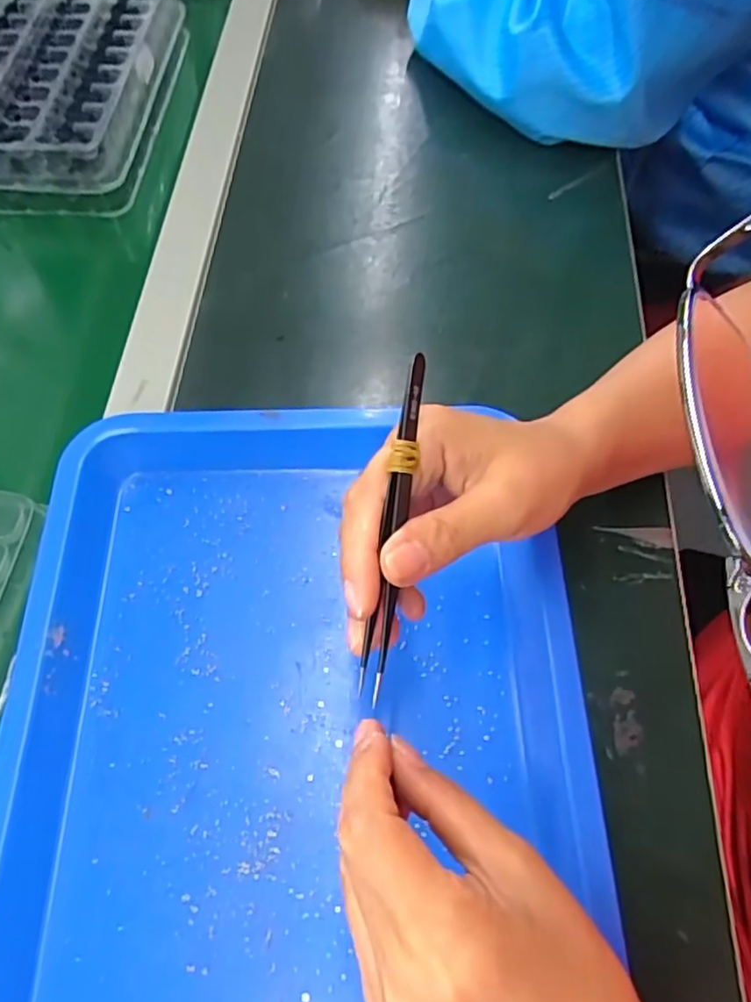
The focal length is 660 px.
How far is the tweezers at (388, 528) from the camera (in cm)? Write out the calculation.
Edge pixels: (421, 353), (372, 709)
Actual size across the view ≈ 13.2 cm
Size in pixels = √((421 - 372)² + (709 - 353)²) = 359 px
Distance = focal length · actual size / size in pixels = 660 · 13.2 / 359 = 24.3 cm
